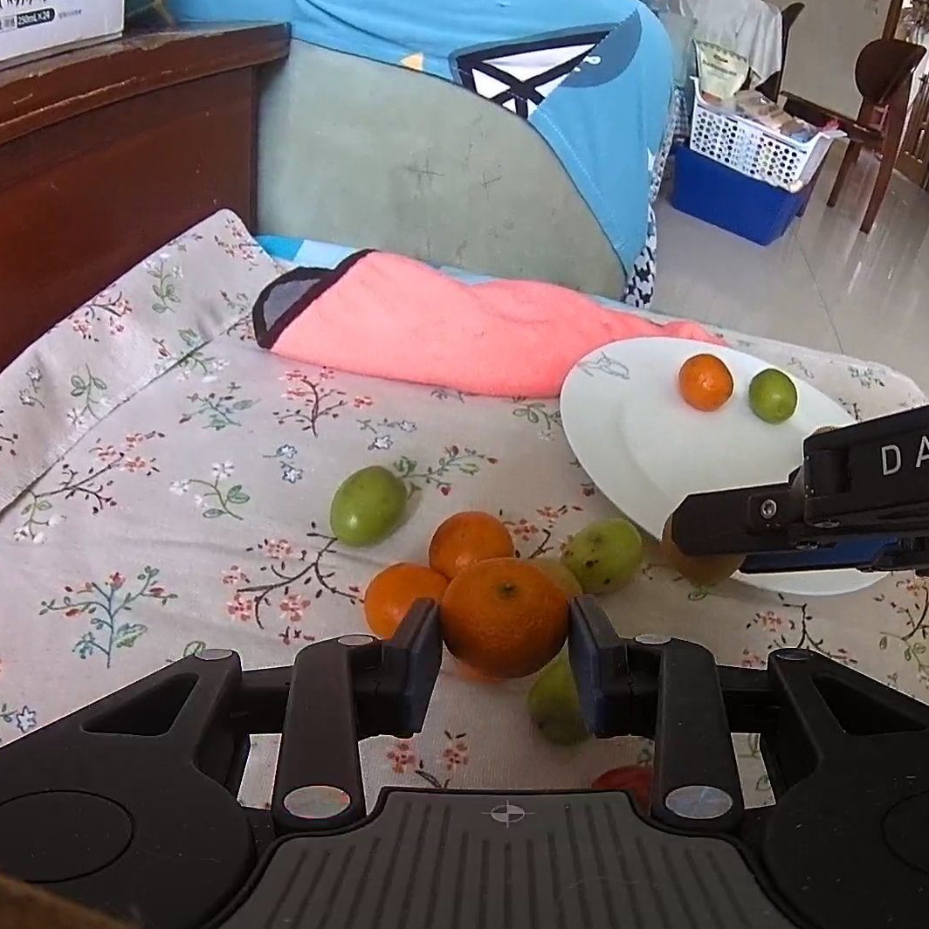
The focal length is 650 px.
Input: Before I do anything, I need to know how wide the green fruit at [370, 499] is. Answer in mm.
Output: 34 mm
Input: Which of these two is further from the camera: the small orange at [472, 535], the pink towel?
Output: the pink towel
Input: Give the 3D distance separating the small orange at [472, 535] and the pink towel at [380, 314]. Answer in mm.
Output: 173 mm
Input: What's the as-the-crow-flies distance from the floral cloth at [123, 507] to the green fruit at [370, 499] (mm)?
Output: 115 mm
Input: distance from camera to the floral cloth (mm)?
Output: 251 mm
